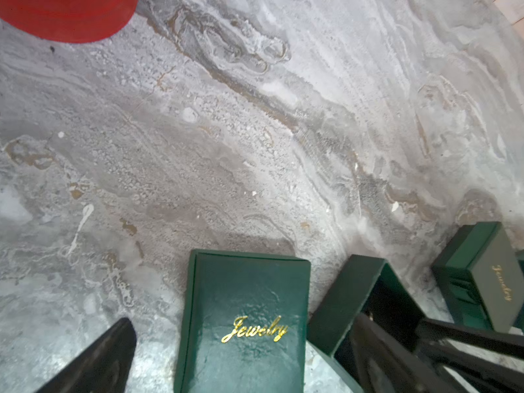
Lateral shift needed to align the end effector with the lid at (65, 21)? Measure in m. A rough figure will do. Left: 0.10 metres
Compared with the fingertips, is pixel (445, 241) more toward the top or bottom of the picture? Top
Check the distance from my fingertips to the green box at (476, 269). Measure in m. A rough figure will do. 0.25 metres
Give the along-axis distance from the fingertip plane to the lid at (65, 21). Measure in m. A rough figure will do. 0.09 metres
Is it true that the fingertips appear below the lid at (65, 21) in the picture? Yes
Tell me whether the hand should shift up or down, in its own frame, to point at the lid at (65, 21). Up
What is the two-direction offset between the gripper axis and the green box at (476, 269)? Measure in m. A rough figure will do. Right: 0.22 metres, down: 0.06 metres
